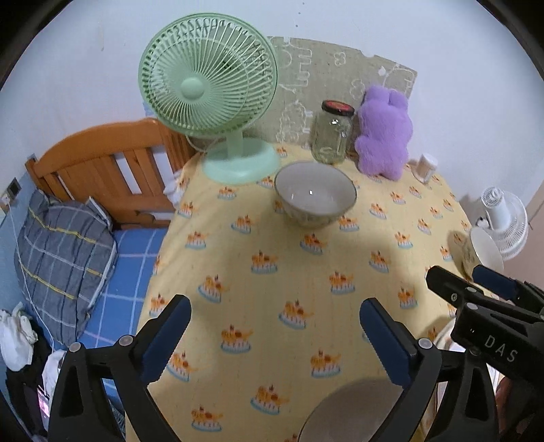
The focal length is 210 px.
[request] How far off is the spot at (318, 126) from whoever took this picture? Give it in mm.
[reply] Estimated at 412 millimeters.
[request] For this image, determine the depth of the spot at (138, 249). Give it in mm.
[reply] Approximately 631 millimeters.
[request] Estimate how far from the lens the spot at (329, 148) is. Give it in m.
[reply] Estimated at 0.421 meters.
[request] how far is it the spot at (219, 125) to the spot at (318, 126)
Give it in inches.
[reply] Looks like 9.5 inches.
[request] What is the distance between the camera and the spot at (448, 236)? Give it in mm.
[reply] Maybe 350 millimeters.
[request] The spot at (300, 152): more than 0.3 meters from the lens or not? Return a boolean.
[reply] true
